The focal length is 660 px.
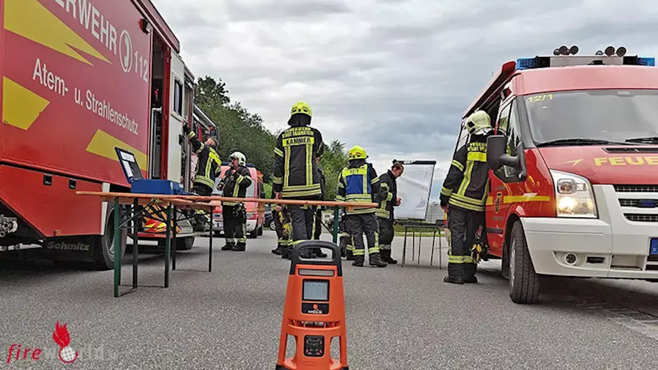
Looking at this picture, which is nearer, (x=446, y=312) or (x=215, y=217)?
(x=446, y=312)

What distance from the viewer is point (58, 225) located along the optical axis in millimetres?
6707

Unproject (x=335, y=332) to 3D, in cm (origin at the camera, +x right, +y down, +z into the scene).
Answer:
(3, 74, 333)

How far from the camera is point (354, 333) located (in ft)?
16.1

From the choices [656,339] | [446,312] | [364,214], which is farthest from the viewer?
[364,214]

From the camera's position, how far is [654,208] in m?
5.72

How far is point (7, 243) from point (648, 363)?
6.62m

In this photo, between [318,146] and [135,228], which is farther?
[318,146]

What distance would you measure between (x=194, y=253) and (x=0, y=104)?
717cm

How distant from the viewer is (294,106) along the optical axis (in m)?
8.27

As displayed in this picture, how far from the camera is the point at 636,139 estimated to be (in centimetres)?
634

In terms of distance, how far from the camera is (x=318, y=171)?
8898 mm

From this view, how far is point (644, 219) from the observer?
5.74m

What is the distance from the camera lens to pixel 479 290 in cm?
769

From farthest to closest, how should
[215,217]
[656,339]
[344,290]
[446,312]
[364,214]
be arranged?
1. [215,217]
2. [364,214]
3. [344,290]
4. [446,312]
5. [656,339]

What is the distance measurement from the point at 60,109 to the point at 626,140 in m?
5.54

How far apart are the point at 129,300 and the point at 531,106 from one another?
442 centimetres

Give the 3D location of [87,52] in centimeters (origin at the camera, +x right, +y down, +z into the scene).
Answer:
(-264, -145, 722)

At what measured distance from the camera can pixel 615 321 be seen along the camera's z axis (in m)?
5.78

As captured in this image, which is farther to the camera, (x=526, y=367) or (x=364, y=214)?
(x=364, y=214)

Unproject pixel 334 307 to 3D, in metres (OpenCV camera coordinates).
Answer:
(0.03, 0.62, 3.35)

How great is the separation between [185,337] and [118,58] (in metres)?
4.81

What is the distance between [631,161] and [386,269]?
477 centimetres
